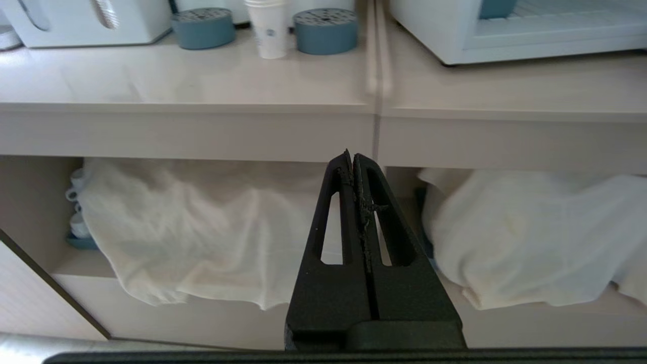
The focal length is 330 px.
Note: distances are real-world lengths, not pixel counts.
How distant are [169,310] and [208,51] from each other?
27.30 inches

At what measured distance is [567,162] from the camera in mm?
464

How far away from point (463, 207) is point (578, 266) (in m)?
0.288

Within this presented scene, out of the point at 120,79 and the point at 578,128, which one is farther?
the point at 120,79

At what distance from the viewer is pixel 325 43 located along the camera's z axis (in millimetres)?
570

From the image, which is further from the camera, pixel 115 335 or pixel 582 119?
pixel 115 335

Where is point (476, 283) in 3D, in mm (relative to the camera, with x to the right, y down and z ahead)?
(339, 229, 732)

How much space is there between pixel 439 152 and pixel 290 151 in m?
0.221

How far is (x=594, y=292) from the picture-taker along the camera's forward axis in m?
0.721

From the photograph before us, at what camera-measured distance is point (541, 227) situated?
67.0cm

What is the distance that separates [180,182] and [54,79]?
0.300 meters

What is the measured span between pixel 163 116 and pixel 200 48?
0.224 m

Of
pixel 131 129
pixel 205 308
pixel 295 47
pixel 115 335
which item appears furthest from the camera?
pixel 115 335

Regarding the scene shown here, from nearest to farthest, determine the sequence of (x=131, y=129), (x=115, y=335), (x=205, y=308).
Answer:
(x=131, y=129) → (x=205, y=308) → (x=115, y=335)

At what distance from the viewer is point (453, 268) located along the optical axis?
0.752m

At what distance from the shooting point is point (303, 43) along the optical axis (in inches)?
23.14

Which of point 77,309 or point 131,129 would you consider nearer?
point 131,129

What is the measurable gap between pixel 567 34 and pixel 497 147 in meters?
0.211

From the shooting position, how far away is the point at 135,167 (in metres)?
0.834

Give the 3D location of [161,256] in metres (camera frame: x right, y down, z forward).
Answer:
(-0.417, 0.190, 0.834)

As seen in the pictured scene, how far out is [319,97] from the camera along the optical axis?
0.456m

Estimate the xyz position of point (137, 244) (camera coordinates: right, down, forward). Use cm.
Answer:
(-47.3, 15.9, 82.2)

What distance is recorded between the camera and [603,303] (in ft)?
2.389
